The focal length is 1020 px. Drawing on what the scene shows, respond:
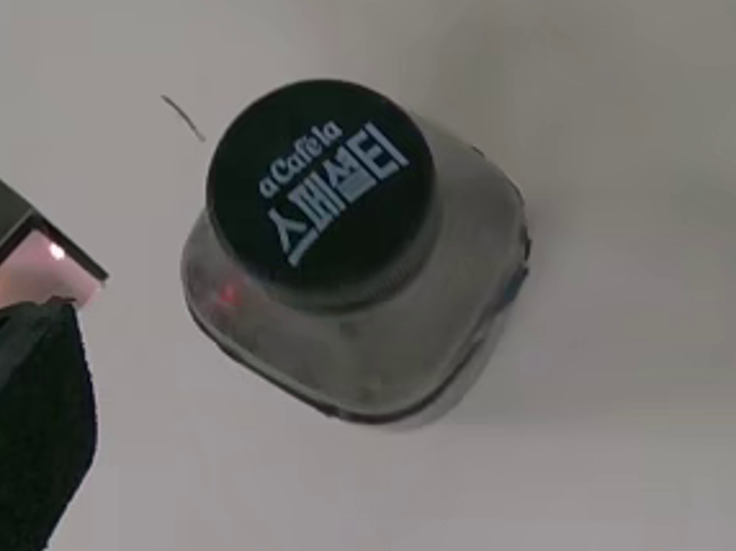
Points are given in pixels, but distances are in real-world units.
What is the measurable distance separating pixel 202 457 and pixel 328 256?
0.177 m

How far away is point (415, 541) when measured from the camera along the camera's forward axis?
31.6cm

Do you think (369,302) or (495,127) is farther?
(495,127)

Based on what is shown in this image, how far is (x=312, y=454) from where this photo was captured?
32.5cm

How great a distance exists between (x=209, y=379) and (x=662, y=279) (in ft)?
0.492

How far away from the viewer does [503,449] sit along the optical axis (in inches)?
12.54

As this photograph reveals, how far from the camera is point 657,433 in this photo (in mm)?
314

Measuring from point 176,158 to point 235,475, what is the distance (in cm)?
10.7

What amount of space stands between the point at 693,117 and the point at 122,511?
0.226 m

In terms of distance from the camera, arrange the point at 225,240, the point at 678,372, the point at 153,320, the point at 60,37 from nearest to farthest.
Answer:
the point at 225,240 < the point at 678,372 < the point at 153,320 < the point at 60,37

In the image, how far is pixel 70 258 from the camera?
0.347m

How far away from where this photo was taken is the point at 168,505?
327 mm

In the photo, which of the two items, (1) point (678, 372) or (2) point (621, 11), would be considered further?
(2) point (621, 11)

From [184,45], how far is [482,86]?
10.4 centimetres

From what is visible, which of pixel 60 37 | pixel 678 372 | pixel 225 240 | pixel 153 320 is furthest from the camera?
pixel 60 37

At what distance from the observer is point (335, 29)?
0.353 metres

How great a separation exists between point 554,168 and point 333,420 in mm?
110

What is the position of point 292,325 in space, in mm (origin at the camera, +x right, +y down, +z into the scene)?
(-14, 9, 193)

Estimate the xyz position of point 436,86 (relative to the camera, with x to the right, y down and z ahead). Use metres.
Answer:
(0.024, -0.065, 0.345)

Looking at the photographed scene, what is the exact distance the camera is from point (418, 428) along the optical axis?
0.322m

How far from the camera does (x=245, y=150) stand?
17.4cm

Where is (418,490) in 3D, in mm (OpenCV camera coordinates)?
(16, 67, 319)
